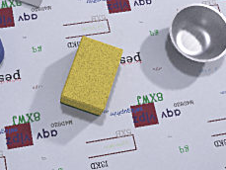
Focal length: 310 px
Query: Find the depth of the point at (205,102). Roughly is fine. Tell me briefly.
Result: Approximately 446 millimeters.
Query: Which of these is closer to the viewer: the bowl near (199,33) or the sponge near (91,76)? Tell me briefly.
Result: the sponge
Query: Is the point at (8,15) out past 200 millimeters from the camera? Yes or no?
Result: Yes
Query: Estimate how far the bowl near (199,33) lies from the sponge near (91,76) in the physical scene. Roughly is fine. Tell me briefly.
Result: Somewhere around 180 millimeters.
